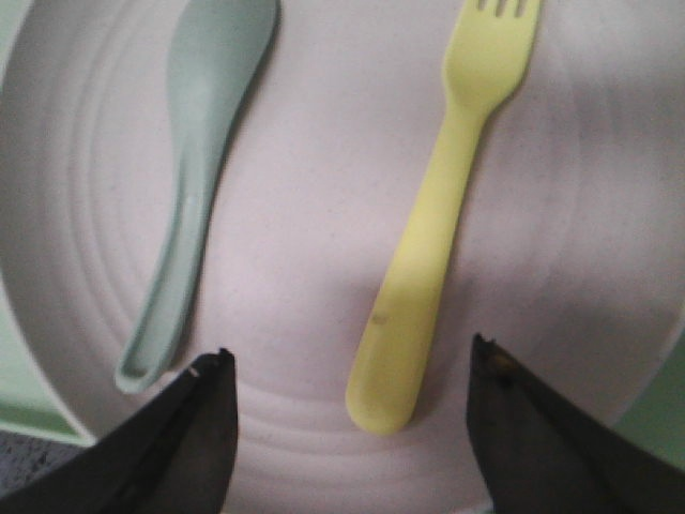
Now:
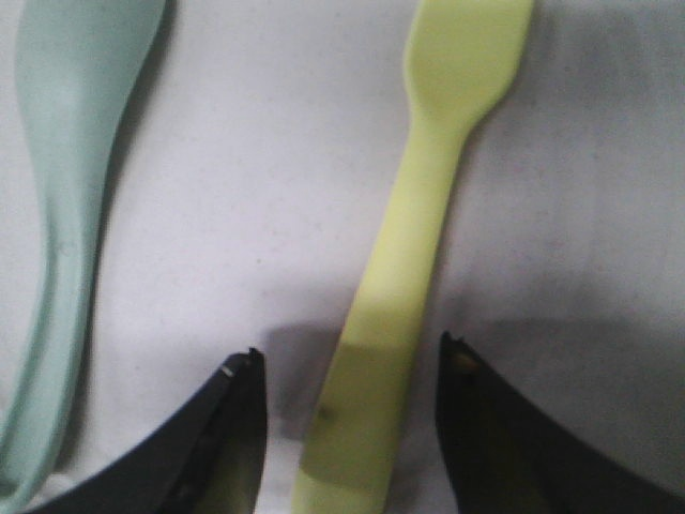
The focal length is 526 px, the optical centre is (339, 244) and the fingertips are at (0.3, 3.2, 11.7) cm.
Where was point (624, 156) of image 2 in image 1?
[600, 153]
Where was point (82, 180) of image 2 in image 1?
[207, 148]
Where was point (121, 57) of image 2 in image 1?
[242, 61]
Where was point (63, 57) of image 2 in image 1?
[204, 60]
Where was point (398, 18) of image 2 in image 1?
[439, 37]
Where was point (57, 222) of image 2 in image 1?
[186, 178]
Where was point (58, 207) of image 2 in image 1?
[188, 167]
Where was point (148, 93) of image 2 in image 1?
[257, 88]
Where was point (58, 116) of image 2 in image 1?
[196, 101]
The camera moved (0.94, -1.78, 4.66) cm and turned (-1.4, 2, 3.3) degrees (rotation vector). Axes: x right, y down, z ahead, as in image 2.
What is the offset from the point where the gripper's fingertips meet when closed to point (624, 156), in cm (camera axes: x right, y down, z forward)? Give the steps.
Match in image 1: (600, 153)
Lens distortion: small
Corrected for the turn = (600, 153) rotated by (1.4, -2, -3.3) degrees = (573, 127)
Disparity in x = 573 - 624 = -51 px
Pixels from centre = 573 - 339 = 234 px
Depth = (focal length * move right - pixels from centre * move ahead) / disparity = (526 * 0.94 - 234 * 4.66) / (-51) = (494.44 - 1090.44) / (-51) = -596 / (-51) = 11.7 cm
Right of the camera = (x - centre x) * depth / focal length = (624 - 339) * 11.7 / 526 = 6.3 cm
Down from the camera = (y - centre y) * depth / focal length = (156 - 244) * 11.7 / 526 = -2.0 cm
Offset = (right, down, depth) - fingertips = (6.3, -2.0, 11.7) - (0.3, 3.2, 11.7) = (6.0, -5.2, 0.0) cm
Would closing now pinch that exact spot? no
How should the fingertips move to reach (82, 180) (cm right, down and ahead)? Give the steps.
Match in image 1: (207, 148)
Lens distortion: small
Corrected for the turn = (207, 148) rotated by (1.4, -2, -3.3) degrees = (181, 142)
Disparity in x = 181 - 82 = 99 px
Pixels from centre = 181 - 339 = -158 px
Depth = (focal length * move right - pixels from centre * move ahead) / disparity = (526 * 0.94 - (-158) * 4.66) / 99 = (494.44 - (-736.28)) / 99 = 1230.72 / 99 = 12.4 cm
Right of the camera = (x - centre x) * depth / focal length = (82 - 339) * 12.4 / 526 = -6.1 cm
Down from the camera = (y - centre y) * depth / focal length = (180 - 244) * 12.4 / 526 = -1.5 cm
Offset = (right, down, depth) - fingertips = (-6.1, -1.5, 12.4) - (0.3, 3.2, 11.7) = (-6.4, -4.7, 0.7) cm
Would closing now pinch that exact spot? no
